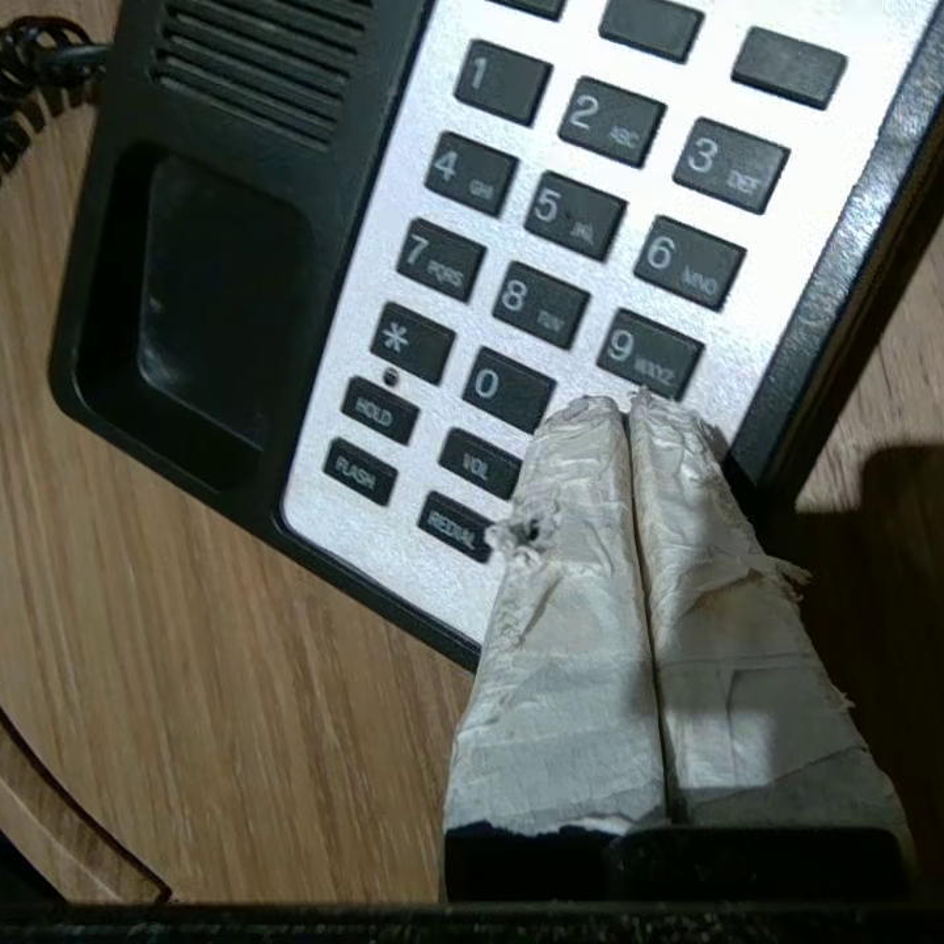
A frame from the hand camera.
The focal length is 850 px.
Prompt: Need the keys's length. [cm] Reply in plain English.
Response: That's around 1.5 cm.

